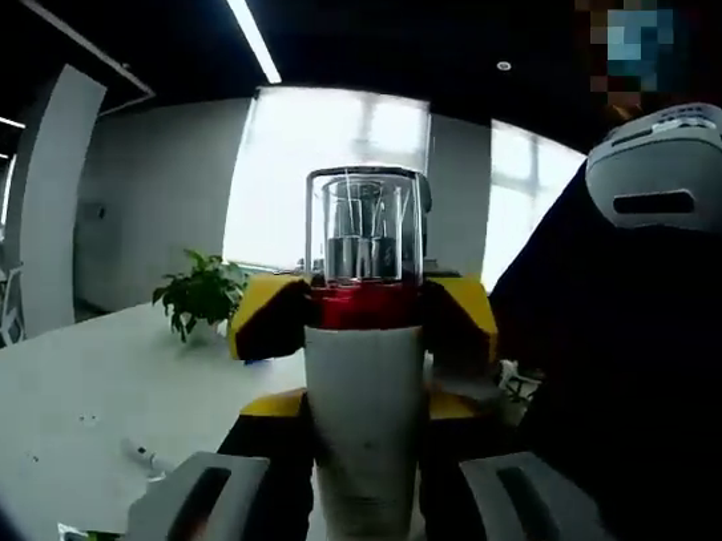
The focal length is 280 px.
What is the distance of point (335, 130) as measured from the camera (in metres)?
2.418

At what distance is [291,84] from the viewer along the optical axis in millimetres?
2325

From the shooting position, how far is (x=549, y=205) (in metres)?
2.520

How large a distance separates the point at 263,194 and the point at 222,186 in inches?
17.15

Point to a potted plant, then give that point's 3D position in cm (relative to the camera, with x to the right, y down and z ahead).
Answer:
(200, 294), at (-57.7, 8.8, 88.9)

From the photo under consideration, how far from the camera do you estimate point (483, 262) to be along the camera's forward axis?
2.516m

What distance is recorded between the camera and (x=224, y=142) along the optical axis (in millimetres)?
2343

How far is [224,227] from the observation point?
2.389 metres

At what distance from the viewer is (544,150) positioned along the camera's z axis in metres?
2.472

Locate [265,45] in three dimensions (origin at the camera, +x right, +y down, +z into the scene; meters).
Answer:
(-0.704, -1.624, 1.466)

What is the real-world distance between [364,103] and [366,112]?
0.361ft

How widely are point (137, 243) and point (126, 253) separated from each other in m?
0.206

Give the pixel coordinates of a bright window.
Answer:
(286, 145)

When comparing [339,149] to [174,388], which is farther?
[339,149]

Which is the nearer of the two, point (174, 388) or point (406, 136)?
point (174, 388)

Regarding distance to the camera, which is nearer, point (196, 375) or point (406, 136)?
point (196, 375)

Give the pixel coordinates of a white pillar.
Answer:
(47,212)

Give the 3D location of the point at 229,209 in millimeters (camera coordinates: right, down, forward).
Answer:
(-1249, -573, 2416)

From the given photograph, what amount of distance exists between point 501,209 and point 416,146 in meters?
1.042

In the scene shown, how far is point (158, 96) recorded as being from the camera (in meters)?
2.223
